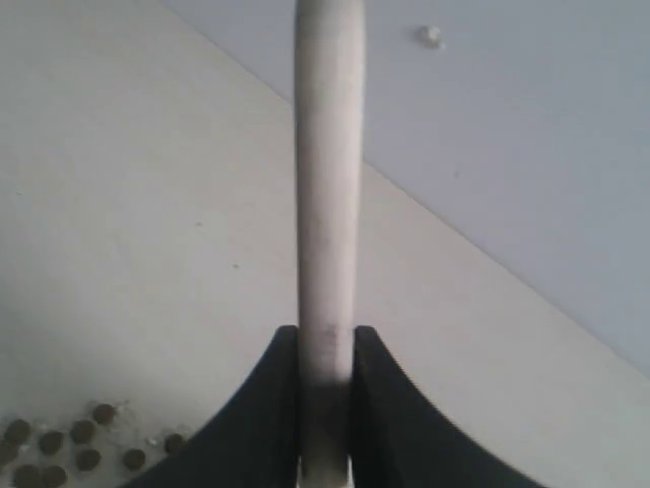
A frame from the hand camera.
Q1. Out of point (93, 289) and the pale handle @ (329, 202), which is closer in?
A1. I'd say the pale handle @ (329, 202).

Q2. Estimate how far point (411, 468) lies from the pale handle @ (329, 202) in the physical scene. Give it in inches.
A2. Straight line: 1.5 inches.

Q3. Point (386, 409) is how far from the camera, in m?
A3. 0.081 metres or so.

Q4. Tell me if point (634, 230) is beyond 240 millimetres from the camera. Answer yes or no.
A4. yes

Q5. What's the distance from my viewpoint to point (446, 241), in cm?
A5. It's roughly 45.2 centimetres from the lens.

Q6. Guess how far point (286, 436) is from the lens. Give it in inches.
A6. About 3.2 inches.

